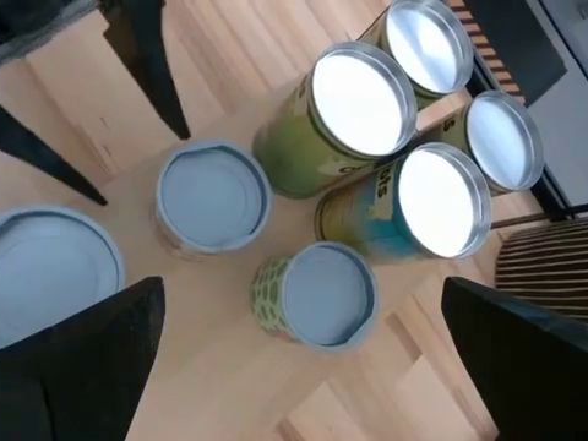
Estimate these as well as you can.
the point at (342,391) depth estimate: 0.33 meters
depth to the cans at (211,195): 0.22 meters
estimated depth of the point at (305,202): 0.30 meters
the point at (360,330) camera range: 0.23 meters
closer to camera (the point at (103,99) vs the point at (355,192)): The point at (355,192)
range to the point at (86,114): 0.29 meters
viewer distance to the point at (441,398): 0.37 meters
est. distance the point at (360,330) to the cans at (211,195): 0.12 meters
